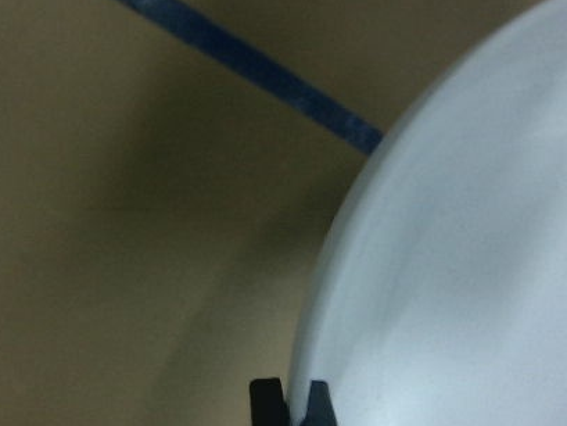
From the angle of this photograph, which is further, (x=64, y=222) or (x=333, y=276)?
(x=64, y=222)

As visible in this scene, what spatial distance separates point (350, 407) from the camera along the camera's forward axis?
178mm

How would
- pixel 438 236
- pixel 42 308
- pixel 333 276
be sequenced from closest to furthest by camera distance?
pixel 333 276
pixel 438 236
pixel 42 308

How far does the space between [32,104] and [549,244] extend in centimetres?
16.0

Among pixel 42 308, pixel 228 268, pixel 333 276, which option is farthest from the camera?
pixel 228 268

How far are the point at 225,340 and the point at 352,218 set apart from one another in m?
0.098

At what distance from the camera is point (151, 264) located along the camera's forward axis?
21.5 centimetres

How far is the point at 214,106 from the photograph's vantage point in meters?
0.203

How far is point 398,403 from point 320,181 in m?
0.079

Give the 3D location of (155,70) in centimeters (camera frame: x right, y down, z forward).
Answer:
(-3.8, -4.3, 19.0)

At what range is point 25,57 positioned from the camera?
174 millimetres

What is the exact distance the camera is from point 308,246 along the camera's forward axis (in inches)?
9.37

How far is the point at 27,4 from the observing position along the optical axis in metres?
0.169

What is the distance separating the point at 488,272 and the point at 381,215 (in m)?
0.047

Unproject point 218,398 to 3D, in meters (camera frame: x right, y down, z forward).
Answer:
(-0.025, 0.071, 0.248)

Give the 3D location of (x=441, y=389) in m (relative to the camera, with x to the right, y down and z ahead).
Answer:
(0.047, 0.053, 0.200)

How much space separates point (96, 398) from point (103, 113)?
103 millimetres

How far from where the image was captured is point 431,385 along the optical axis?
0.648ft

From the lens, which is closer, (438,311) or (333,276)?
(333,276)

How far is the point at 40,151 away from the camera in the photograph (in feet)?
0.609

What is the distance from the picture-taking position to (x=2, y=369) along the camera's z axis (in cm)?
20.7

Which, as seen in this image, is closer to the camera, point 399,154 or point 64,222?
point 399,154

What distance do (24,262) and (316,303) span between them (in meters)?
0.096
